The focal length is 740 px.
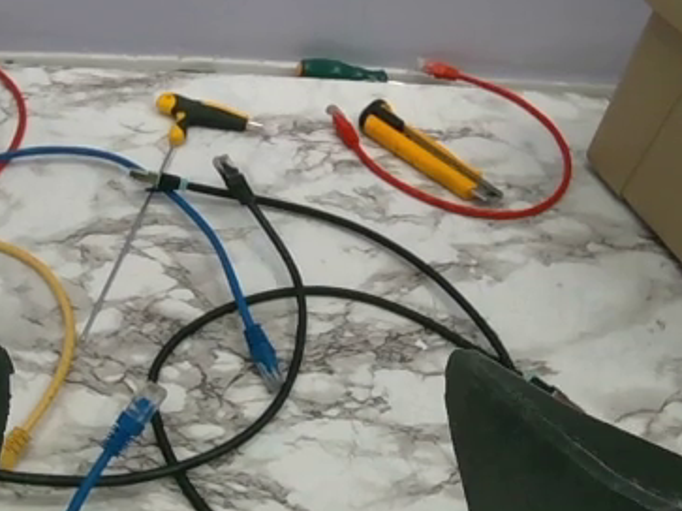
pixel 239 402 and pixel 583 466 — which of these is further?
pixel 239 402

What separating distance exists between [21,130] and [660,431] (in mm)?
513

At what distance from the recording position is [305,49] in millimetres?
710

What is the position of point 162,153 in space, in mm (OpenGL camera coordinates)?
(-144, 82, -584)

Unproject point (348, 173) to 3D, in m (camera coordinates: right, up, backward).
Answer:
(0.005, 0.066, -0.608)

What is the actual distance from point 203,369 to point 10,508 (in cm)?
13.8

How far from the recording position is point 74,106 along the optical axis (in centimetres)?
60.5

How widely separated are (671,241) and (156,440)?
1.373 ft

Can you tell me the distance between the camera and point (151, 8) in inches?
25.70

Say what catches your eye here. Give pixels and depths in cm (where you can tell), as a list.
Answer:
- red cable (21, 109)
- orange knife (421, 153): 62.0 cm
- blue cable (57, 153)

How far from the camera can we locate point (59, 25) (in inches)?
25.56

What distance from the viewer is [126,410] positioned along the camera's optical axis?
379 mm

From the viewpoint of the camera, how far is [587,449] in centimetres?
9.6

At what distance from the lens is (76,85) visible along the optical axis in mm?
626

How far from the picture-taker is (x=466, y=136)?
0.672m

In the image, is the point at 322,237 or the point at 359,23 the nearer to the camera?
the point at 322,237

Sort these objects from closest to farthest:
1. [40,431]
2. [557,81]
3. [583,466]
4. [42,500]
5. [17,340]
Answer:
[583,466]
[42,500]
[40,431]
[17,340]
[557,81]

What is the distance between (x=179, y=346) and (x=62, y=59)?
34.0cm
